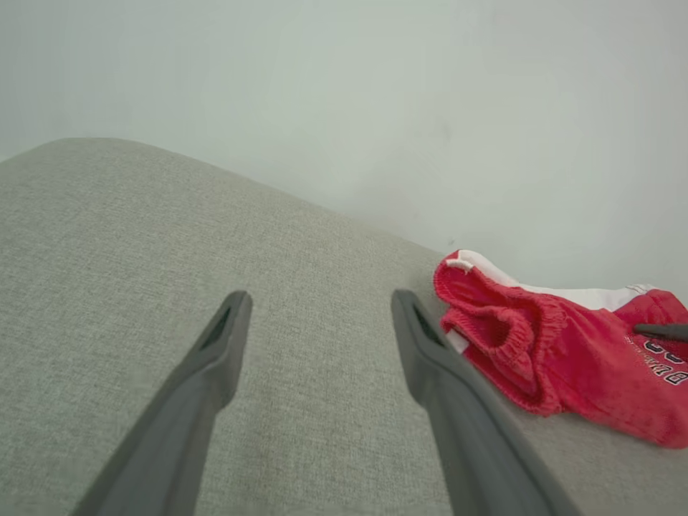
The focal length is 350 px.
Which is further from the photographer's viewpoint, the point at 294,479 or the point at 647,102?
the point at 647,102

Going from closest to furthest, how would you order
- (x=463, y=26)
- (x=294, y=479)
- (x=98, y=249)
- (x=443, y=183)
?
(x=294, y=479) → (x=98, y=249) → (x=463, y=26) → (x=443, y=183)

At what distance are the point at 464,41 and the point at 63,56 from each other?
0.617m

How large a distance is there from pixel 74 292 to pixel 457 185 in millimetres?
569

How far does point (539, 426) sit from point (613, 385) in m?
0.054

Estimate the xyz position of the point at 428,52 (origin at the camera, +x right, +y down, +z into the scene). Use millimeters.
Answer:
(119, -291, 499)

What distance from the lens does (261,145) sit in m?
0.580

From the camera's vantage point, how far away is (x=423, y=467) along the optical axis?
0.182 m

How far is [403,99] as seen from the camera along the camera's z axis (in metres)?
0.535

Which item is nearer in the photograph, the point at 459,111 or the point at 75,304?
the point at 75,304

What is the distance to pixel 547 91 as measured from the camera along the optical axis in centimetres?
52.6

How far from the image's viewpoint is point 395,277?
0.307 meters

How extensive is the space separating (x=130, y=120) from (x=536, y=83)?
0.643 meters

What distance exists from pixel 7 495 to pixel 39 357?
0.058 meters

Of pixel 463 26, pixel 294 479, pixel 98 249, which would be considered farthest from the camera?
pixel 463 26

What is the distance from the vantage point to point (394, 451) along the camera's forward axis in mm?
183

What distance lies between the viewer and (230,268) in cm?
24.1

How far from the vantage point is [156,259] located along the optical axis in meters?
0.221

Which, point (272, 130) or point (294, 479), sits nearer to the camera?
point (294, 479)

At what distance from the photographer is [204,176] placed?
13.38 inches

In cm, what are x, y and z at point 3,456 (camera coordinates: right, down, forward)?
(-12.7, 7.6, 11.7)

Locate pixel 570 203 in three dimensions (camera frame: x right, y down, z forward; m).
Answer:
(0.384, -0.093, 0.630)

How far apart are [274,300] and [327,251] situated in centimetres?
8.4
